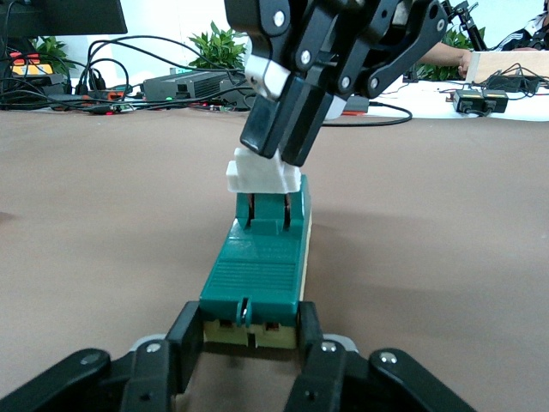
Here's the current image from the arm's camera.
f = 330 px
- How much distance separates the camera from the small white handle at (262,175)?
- about 6.9 inches
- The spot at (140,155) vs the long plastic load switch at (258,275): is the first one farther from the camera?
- yes
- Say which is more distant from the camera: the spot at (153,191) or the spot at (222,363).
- the spot at (153,191)
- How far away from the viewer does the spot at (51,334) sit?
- about 6.5 inches
